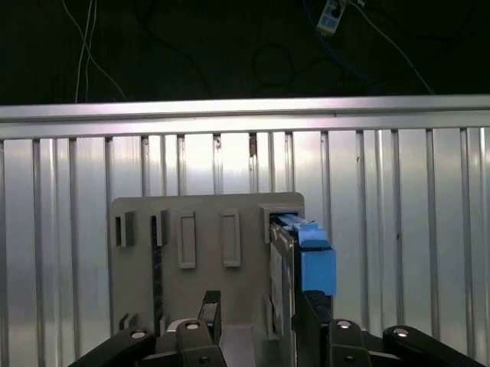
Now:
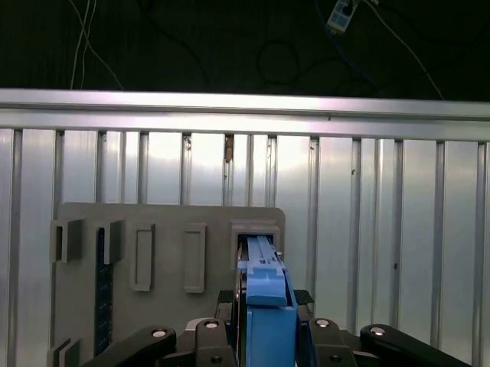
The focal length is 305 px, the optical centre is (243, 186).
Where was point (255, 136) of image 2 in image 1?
[274, 133]
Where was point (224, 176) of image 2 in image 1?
[250, 168]
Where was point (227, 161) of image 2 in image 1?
[251, 156]
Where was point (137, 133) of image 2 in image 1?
[174, 136]
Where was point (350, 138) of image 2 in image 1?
[354, 131]
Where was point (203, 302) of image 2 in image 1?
[239, 274]
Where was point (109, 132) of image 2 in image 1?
[150, 136]
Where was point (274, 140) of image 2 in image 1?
[290, 136]
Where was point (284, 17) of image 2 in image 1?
[277, 22]
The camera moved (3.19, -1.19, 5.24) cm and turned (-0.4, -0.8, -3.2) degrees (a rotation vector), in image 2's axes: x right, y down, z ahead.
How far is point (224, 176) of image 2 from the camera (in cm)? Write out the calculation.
In image 1: (250, 168)
Lens distortion: small
With the camera's turn undone = (250, 168) rotated by (0.4, 0.8, 3.2) degrees = (255, 166)
Shift in x = 255 - 224 = 31 px
Pixels from centre = 255 - 243 = 12 px
Depth = (focal length * move right - pixels from centre * move ahead) / shift = (305 * 3.19 - 12 * 5.24) / 31 = (972.95 - 62.88) / 31 = 910.07 / 31 = 29.4 cm
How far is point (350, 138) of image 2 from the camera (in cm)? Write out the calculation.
In image 1: (354, 131)
Lens distortion: small
With the camera's turn undone = (354, 131) rotated by (0.4, 0.8, 3.2) degrees = (362, 135)
Shift in x = 362 - 350 = 12 px
Pixels from centre = 362 - 243 = 119 px
Depth = (focal length * move right - pixels from centre * move ahead) / shift = (305 * 3.19 - 119 * 5.24) / 12 = (972.95 - 623.56) / 12 = 349.39 / 12 = 29.1 cm
